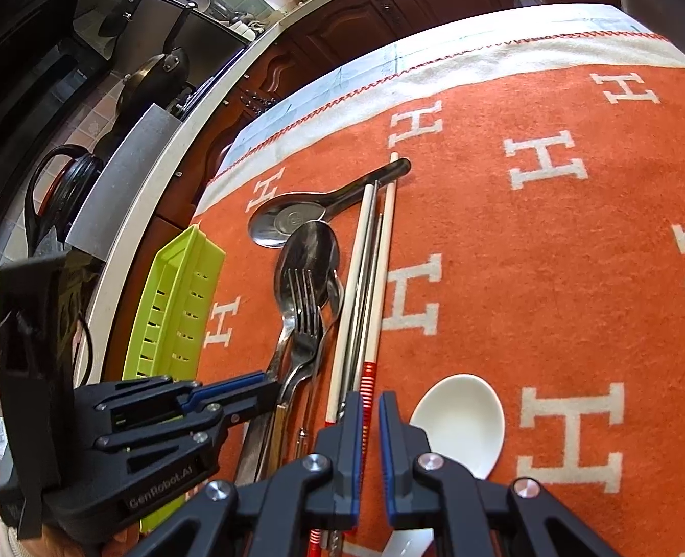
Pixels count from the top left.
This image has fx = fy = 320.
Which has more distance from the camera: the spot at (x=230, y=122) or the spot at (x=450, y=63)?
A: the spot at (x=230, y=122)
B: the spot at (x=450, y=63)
A
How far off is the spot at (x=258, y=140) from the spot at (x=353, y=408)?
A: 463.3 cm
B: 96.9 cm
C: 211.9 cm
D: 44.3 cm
D
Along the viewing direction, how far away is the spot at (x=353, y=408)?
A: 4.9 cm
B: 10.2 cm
B
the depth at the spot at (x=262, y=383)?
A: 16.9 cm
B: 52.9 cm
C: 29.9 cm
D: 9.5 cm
A
